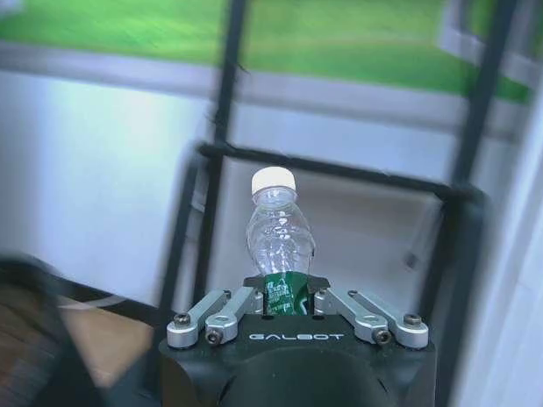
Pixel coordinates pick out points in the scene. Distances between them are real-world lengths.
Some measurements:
distance from pixel (x=510, y=177) to pixel (x=428, y=257) is roughly 22.1 cm
Pixel (x=499, y=201) lies at roughly 70.0 cm from the camera.
Pixel (x=42, y=250) lies at roughly 112.6 cm from the camera.
